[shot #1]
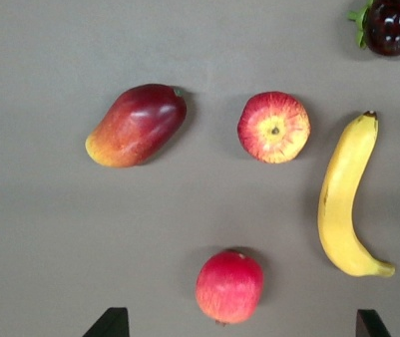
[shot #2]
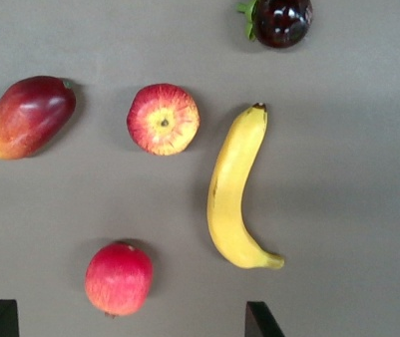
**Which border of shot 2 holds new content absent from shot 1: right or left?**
right

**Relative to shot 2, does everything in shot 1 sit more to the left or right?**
right

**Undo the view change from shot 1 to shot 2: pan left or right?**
left

